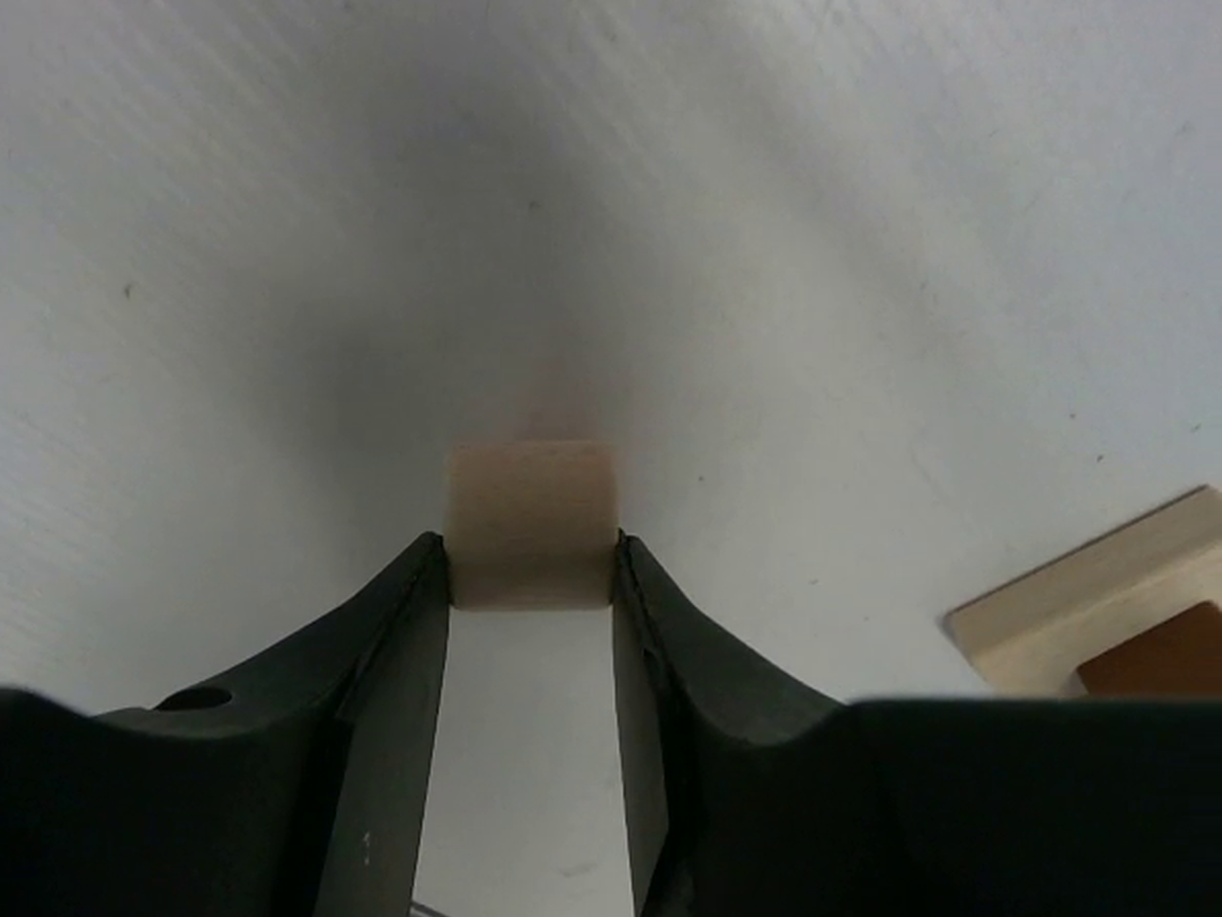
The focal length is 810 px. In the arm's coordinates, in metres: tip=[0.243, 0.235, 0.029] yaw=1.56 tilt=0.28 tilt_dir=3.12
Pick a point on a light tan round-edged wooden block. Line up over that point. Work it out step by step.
Light tan round-edged wooden block: at (532, 532)
Going straight down, the gripper lands at: (532, 552)
Gap right in the picture: about 0.000 m
Gap up in the picture: about 0.013 m
Picture right, in the arm's axes = (cos(yaw), sin(yaw)) = (cos(1.56), sin(1.56)) = (0.011, 1.000)
Picture up, in the arm's axes = (-sin(yaw), cos(yaw)) = (-1.000, 0.011)
Move = gap right * picture right + gap up * picture up = 0.000 * (0.011, 1.000) + 0.013 * (-1.000, 0.011) = (-0.013, 0.000) m
New position = tip + move = (0.243, 0.235) + (-0.013, 0.000) = (0.230, 0.235) m
Length of the move = sqrt((-0.013)^2 + 0.000^2) = 0.013 m
Already lined up (within 0.02 m)? 0.013 < 0.02, so yes
